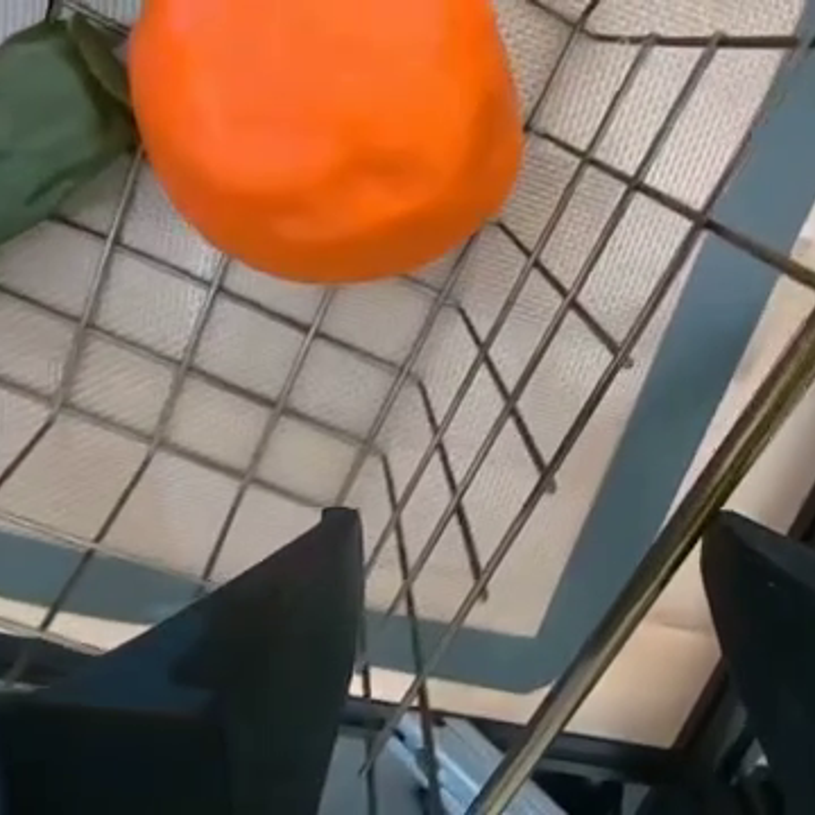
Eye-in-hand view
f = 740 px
tool tip to the small round orange toy tomato ... 8.1 centimetres
gripper approach distance the basket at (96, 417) ... 10.3 centimetres
TCP lateral offset to the basket ... 12.2 centimetres left
